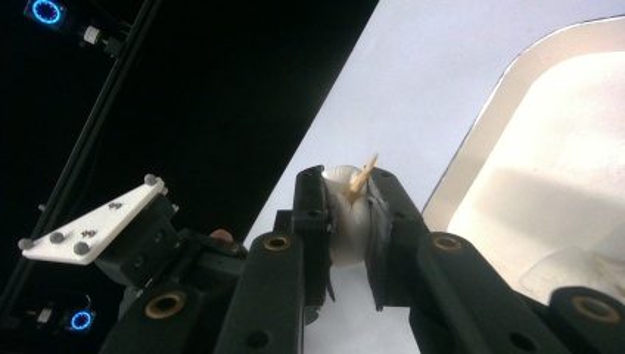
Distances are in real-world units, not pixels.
Q: Kindly provide the distance between the spot at (322, 123) and the spot at (385, 117). Use a full sentence.
A: The spot at (385, 117) lies at a distance from the spot at (322, 123) of about 14.5 centimetres.
Q: Looking at this photo, is the spot at (569, 71) or the spot at (52, 204) farther from where the picture was taken? Use a full sentence.
A: Ranking the spot at (569, 71) and the spot at (52, 204) by depth, the farther comes out as the spot at (52, 204).
Q: Looking at this photo, is the spot at (40, 27) or the spot at (385, 117) farther from where the picture was taken? Use a full sentence.
A: Of the spot at (40, 27) and the spot at (385, 117), the one with the larger depth is the spot at (40, 27).
Q: I want to know how far the spot at (441, 220) is from the camera. Use a full sentence.
A: The estimated depth of the spot at (441, 220) from the camera is 19.6 centimetres.
Q: Estimate the camera's range to the spot at (322, 123). Use a full sentence.
A: The spot at (322, 123) is at a depth of 44.9 centimetres.
Q: Tell me the distance from the viewpoint to the spot at (218, 162). Use a full sentence.
A: From the lens, the spot at (218, 162) is about 104.1 centimetres away.
Q: Find the distance between the spot at (40, 27) and the spot at (52, 204). Use a full sentence.
A: A string stretched from the spot at (40, 27) to the spot at (52, 204) would measure 48.6 centimetres.
Q: The spot at (569, 71) and the spot at (441, 220): distance? Use a full sentence.
A: The direct distance between the spot at (569, 71) and the spot at (441, 220) works out to 10.8 centimetres.
